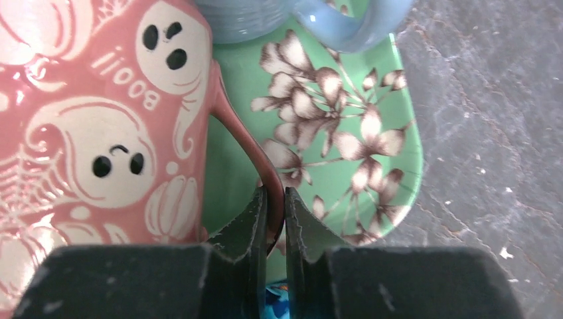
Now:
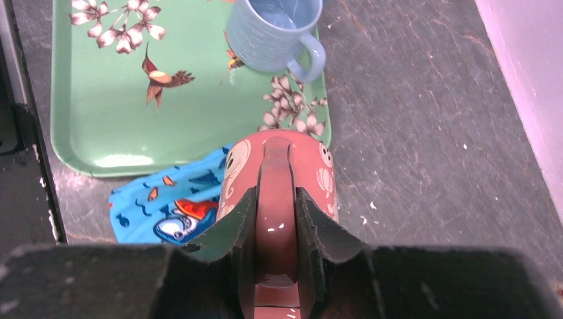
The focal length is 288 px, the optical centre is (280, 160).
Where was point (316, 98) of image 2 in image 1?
[374, 69]
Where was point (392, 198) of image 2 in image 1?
[541, 228]
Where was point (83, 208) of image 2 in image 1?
out of view
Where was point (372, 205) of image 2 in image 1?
[505, 253]
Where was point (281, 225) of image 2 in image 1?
moved
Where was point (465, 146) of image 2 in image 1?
out of view
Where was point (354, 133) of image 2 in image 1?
[462, 123]
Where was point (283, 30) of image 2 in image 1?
out of view
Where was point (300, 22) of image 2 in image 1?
out of view
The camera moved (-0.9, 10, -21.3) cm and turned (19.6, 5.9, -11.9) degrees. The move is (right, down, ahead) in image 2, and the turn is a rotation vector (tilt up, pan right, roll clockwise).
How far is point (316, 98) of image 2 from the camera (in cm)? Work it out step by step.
Same point in image 1: (374, 69)
Lens distortion: small
Corrected for the turn = (374, 69) rotated by (-19.6, -5.9, 11.9) degrees = (345, 188)
Parallax in y = 188 - 98 = 90 px
Pixels from centre = 188 - 160 = 28 px
Depth = (focal length × move down - pixels from centre × move ahead) / parallax = (288 × 10 - 28 × (-21.3)) / 90 = (2880 - (-596.4)) / 90 = 3476.4 / 90 = 38.6 cm
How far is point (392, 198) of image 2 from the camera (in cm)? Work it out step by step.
Same point in image 1: (541, 228)
Lens distortion: small
Corrected for the turn = (541, 228) rotated by (-19.6, -5.9, 11.9) degrees = (501, 392)
Parallax in y = 392 - 198 = 194 px
Pixels from centre = 392 - 160 = 232 px
Depth = (focal length × move down - pixels from centre × move ahead) / parallax = (288 × 10 - 232 × (-21.3)) / 194 = (2880 - (-4941.6)) / 194 = 7821.6 / 194 = 40.3 cm
